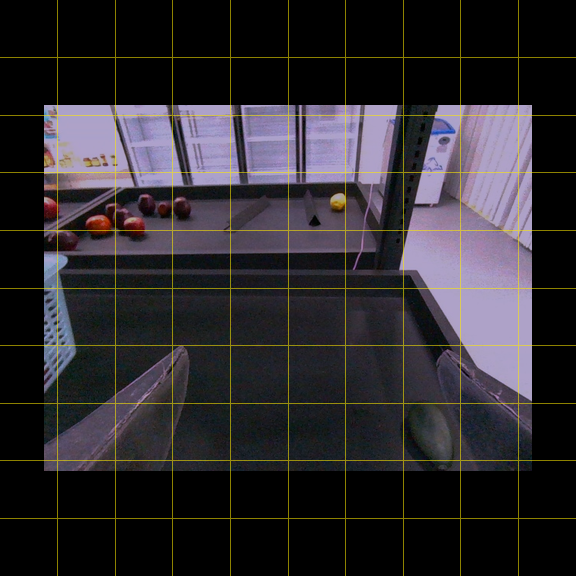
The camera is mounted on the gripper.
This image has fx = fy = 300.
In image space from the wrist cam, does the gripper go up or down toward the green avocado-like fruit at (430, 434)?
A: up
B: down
B
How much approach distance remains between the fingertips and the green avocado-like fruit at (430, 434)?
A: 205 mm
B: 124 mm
A
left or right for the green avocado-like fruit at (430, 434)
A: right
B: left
A
